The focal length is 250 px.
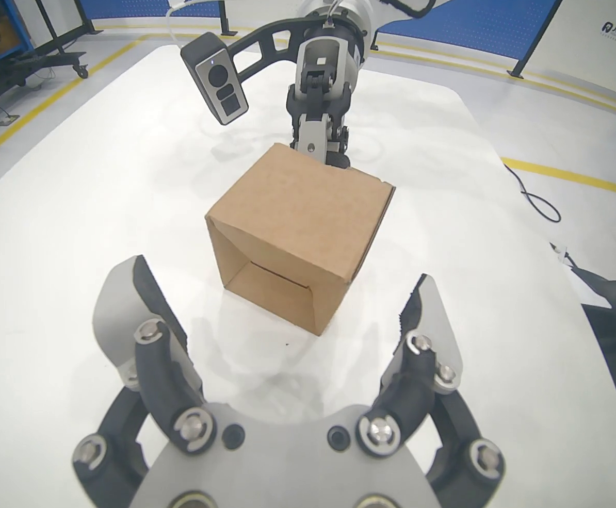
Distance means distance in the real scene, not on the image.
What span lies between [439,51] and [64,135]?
11.032 ft

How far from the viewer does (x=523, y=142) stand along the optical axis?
1690mm

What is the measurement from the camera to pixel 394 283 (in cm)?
21.1

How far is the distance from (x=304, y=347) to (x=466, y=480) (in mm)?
119

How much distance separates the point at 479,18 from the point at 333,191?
337.8 centimetres

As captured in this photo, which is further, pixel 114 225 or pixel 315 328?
pixel 114 225

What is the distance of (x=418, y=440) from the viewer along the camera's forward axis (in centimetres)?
14.5

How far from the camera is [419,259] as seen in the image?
0.231 meters

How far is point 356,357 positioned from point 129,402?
0.446 ft

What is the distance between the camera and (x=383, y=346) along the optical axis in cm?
17.7

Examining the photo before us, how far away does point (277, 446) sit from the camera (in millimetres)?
54

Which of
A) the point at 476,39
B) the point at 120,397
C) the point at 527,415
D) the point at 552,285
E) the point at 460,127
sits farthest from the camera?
the point at 476,39

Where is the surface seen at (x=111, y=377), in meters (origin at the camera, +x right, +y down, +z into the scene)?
(-0.122, 0.077, 0.137)

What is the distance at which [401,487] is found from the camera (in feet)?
0.161

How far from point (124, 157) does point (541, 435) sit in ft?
1.440

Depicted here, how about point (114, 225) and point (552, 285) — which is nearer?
point (114, 225)

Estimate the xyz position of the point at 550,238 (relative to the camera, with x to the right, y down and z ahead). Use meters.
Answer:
(1.136, -0.076, 1.176)

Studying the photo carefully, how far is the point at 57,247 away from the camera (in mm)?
182

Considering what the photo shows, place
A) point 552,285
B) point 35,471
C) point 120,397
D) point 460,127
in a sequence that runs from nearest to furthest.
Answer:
1. point 120,397
2. point 35,471
3. point 552,285
4. point 460,127

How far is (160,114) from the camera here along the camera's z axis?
31.5cm

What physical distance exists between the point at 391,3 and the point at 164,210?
24.8 cm

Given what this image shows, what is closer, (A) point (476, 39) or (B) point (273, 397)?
(B) point (273, 397)

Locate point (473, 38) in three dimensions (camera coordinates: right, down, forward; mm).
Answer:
(1604, -2079, 2384)
